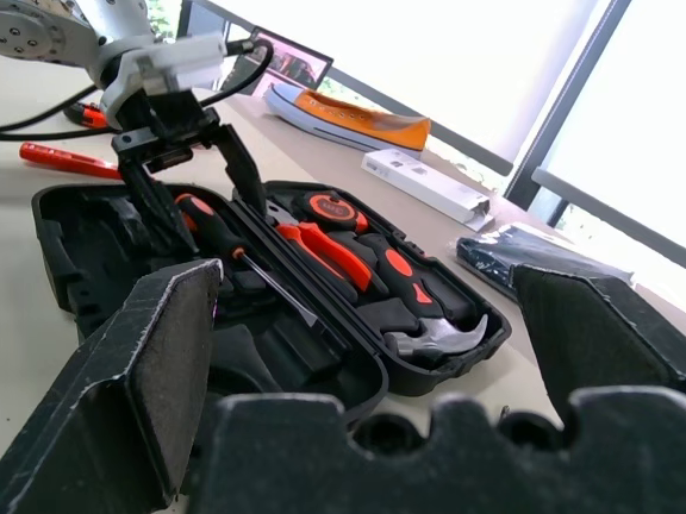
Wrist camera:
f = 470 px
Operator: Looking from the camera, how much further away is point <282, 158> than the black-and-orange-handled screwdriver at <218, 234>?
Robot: Roughly 27.7 cm farther from the camera.
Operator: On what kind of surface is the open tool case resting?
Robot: A light-coloured tabletop
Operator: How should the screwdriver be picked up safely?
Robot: It should be grasped firmly by its handle, with the tip kept pointed away from people.
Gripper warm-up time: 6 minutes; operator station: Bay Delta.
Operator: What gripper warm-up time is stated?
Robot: 6 minutes
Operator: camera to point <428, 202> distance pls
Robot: 63.8 cm, roughly.
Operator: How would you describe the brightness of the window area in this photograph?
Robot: The window area is very bright and appears largely washed out.
